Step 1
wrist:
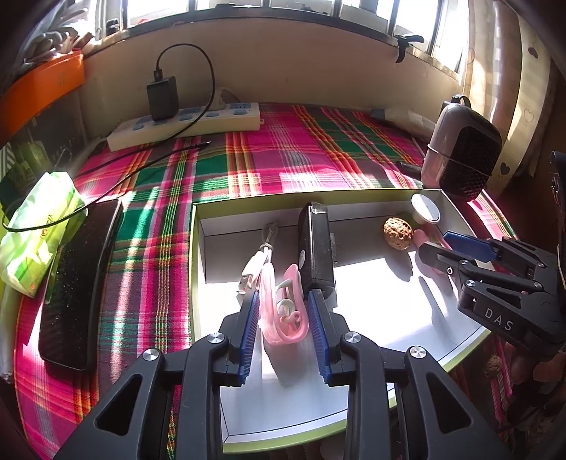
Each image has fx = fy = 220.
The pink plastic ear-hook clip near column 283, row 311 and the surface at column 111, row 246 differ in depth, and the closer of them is the pink plastic ear-hook clip near column 283, row 311.
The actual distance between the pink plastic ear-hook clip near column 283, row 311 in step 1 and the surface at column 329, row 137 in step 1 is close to 28.6 centimeters.
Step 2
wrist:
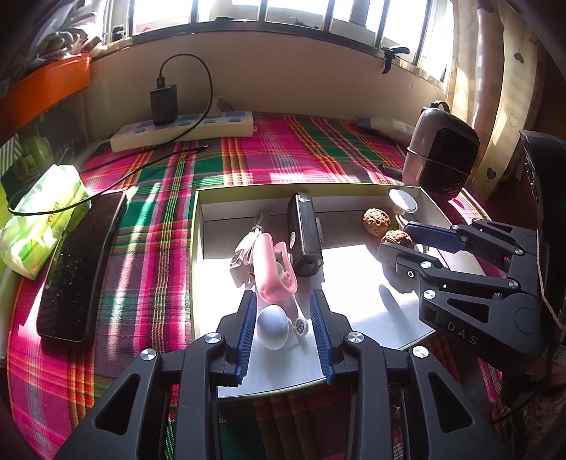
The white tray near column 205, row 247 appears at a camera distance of 16.6 centimeters.
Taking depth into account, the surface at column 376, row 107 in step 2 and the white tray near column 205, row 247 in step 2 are 54.2 centimeters apart.
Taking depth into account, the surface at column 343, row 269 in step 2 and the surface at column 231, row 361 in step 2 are 12.1 centimeters apart.
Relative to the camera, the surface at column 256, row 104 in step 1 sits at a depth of 31.0 centimeters.
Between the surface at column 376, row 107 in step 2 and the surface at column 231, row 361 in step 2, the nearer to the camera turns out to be the surface at column 231, row 361 in step 2.
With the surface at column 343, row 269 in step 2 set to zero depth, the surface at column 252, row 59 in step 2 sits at 15.9 centimeters.
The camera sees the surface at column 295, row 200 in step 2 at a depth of 17.5 centimeters.
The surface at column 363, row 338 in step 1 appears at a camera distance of 7.6 centimeters.
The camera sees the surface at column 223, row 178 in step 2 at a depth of 23.3 centimeters.
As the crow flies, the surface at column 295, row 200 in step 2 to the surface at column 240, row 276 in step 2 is 7.4 centimeters.
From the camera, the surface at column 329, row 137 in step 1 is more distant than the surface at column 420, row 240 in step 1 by 13.7 centimeters.
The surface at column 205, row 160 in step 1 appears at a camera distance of 23.5 centimeters.
